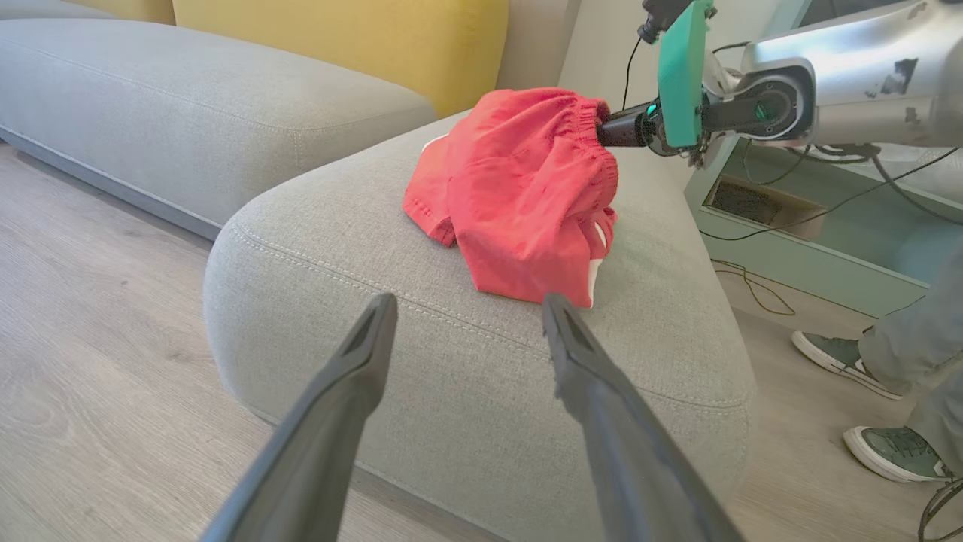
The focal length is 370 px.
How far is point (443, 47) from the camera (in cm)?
95.2
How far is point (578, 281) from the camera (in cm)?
26.5
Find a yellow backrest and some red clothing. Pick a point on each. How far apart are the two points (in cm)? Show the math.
Yellow backrest: at (426, 44), depth ≈ 95.8 cm
Red clothing: at (509, 193), depth ≈ 28.1 cm
Offset in the image plane ≈ 53.9 cm
Depth offset = 95.8 - 28.1 = 67.7 cm
Straight-line distance = √(offset in the image plane² + depth offset²) = √(53.9² + 67.7²) = 86.5 cm
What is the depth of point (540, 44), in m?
1.101
